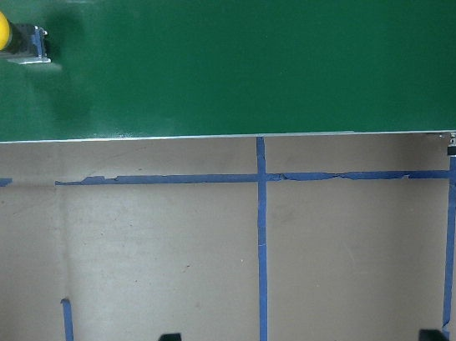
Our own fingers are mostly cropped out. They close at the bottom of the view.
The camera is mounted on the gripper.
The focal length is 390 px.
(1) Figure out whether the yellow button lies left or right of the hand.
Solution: left
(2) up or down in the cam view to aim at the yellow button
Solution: up
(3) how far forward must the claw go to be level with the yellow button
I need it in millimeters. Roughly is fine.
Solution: 187 mm
